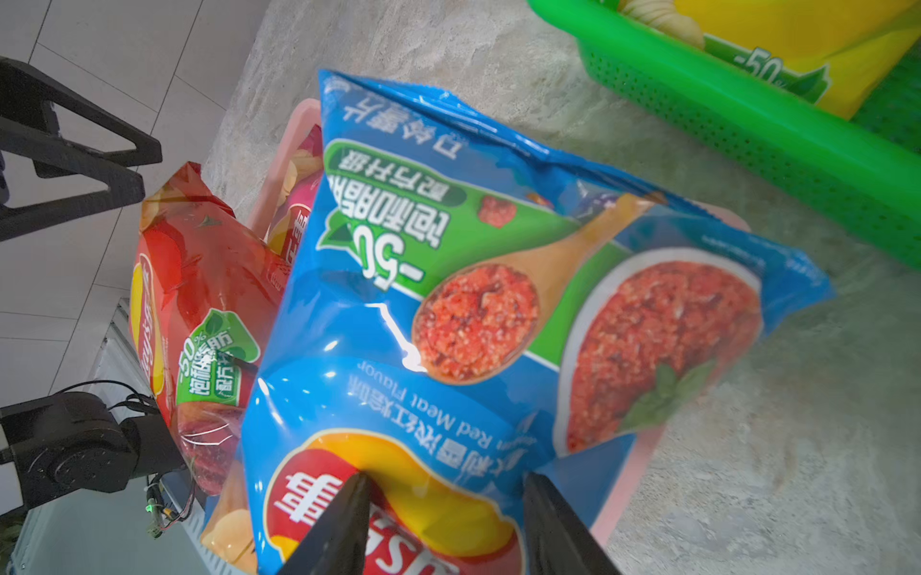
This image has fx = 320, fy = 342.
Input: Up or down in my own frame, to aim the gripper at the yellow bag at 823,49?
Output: up
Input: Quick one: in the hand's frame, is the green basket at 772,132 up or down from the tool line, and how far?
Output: up by 87 millimetres
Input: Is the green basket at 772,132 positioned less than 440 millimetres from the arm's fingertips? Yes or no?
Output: yes
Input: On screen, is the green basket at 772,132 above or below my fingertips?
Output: above
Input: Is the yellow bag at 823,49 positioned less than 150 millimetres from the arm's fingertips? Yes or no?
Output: no
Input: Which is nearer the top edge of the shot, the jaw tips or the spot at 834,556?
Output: the jaw tips
